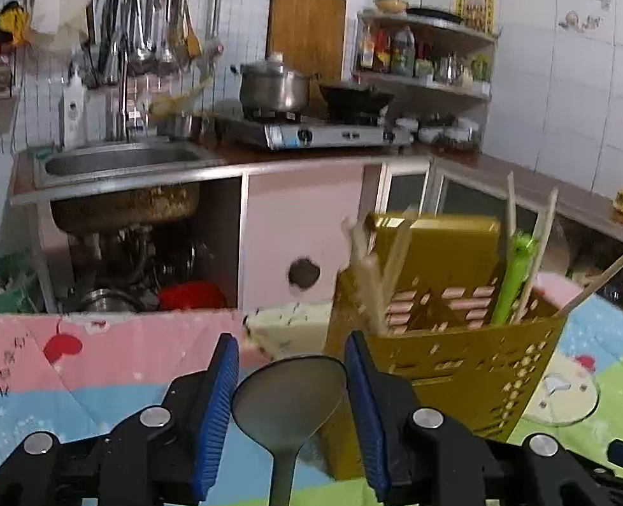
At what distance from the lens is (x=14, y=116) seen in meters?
0.997

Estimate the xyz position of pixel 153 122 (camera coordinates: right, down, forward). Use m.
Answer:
(-0.572, -0.477, 1.303)

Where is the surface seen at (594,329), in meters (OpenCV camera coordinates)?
(0.374, 0.101, 0.415)

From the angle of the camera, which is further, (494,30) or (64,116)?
(494,30)

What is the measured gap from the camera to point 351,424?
218 millimetres

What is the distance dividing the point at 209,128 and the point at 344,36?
902mm

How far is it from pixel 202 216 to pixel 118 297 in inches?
15.20

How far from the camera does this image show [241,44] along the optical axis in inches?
56.88

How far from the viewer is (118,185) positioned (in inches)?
32.17

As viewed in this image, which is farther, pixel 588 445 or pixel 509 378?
pixel 588 445

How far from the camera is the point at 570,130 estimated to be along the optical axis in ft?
5.083

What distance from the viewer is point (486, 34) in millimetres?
1663

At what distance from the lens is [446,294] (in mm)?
285

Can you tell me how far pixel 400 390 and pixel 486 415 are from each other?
20.7 cm

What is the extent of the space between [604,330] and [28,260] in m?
1.512

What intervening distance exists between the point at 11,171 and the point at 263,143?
0.906m

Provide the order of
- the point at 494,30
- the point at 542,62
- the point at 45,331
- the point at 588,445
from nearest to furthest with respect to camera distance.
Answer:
the point at 588,445 → the point at 45,331 → the point at 542,62 → the point at 494,30

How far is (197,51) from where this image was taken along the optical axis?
4.181 feet

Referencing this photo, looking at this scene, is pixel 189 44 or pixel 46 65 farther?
pixel 189 44

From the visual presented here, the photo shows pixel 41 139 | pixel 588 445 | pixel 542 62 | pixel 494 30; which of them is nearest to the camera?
pixel 588 445

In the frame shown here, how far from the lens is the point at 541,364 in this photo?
23.9 centimetres

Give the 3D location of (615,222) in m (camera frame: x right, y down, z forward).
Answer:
(1.066, -0.103, 1.074)

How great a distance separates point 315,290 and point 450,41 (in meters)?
1.481
